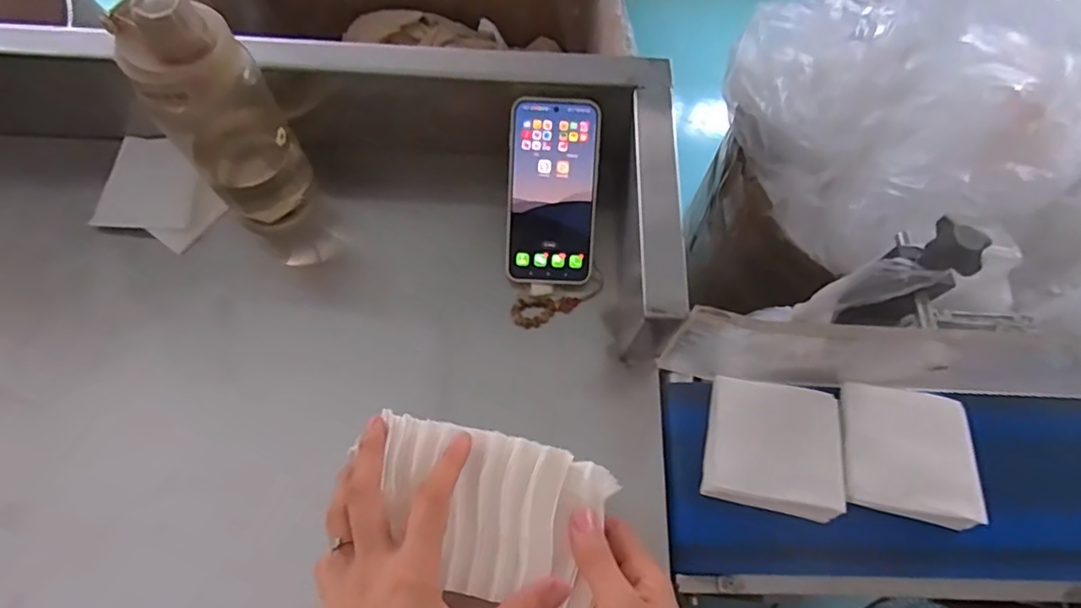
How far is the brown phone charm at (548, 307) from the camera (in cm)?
51.4
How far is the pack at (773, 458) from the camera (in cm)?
46.4
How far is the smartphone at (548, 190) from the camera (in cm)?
50.6
